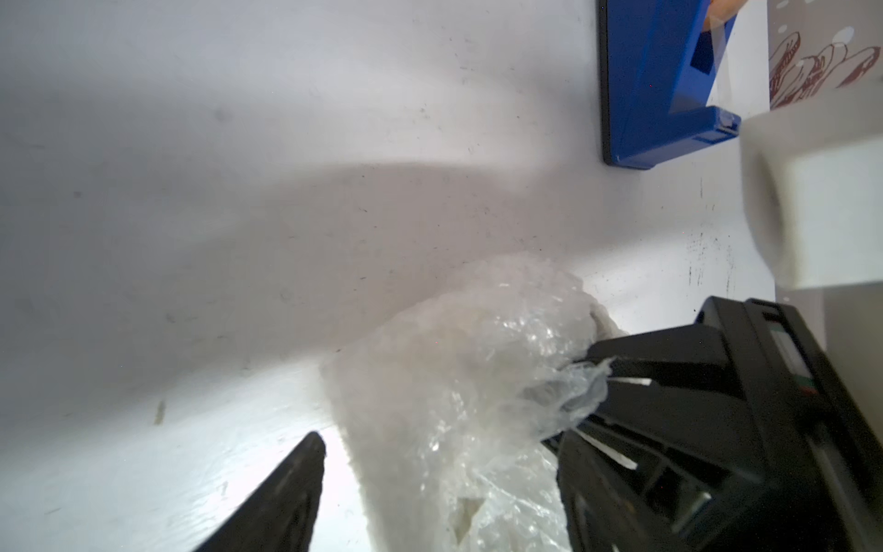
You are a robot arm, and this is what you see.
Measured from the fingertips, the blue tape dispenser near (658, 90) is 9.6 in away.
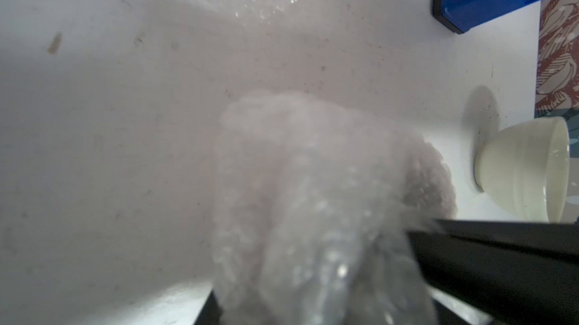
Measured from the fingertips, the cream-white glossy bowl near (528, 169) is 11.9 in away.
